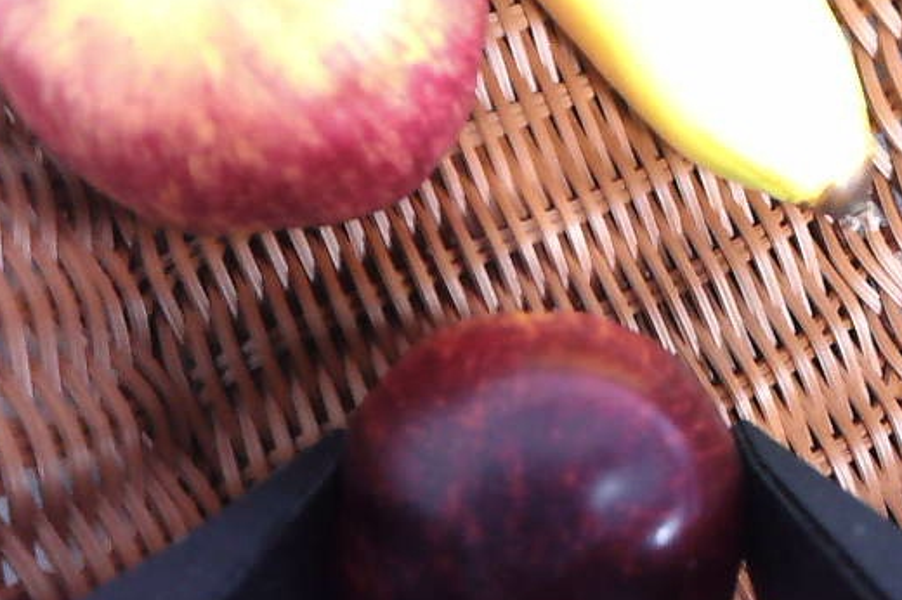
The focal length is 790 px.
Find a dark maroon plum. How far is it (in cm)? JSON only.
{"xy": [540, 510], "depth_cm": 9.0}
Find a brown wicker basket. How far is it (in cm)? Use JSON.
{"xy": [158, 366], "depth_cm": 14.4}
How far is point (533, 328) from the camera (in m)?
0.105
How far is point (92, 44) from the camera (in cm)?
9.2
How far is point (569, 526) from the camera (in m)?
0.089
